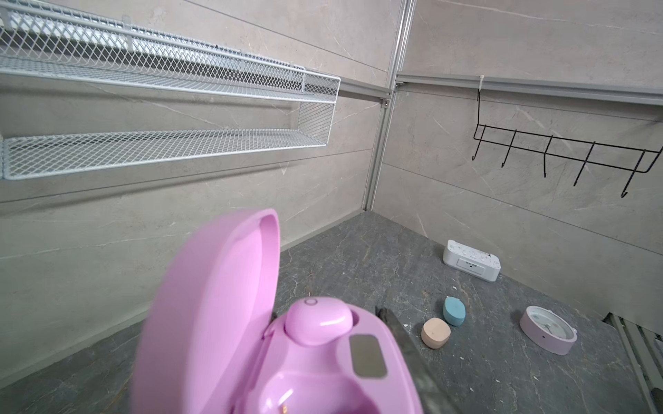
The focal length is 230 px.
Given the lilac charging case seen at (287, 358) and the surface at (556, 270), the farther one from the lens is the surface at (556, 270).
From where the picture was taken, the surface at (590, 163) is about 573mm away.
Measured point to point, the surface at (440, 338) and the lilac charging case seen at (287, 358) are 470mm apart.
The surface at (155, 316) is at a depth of 47mm.
